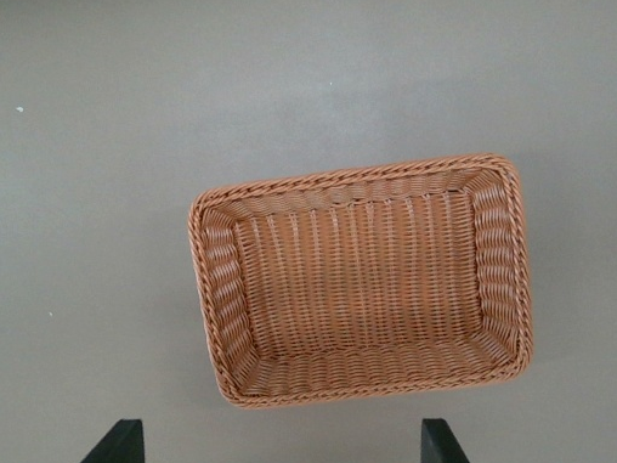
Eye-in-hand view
The TCP must translate sideways to align with the brown basket at (364,282), by 7.0 centimetres to the right.
The forward offset of the brown basket at (364,282) from the gripper's fingertips along the gripper's axis is 39.4 centimetres.
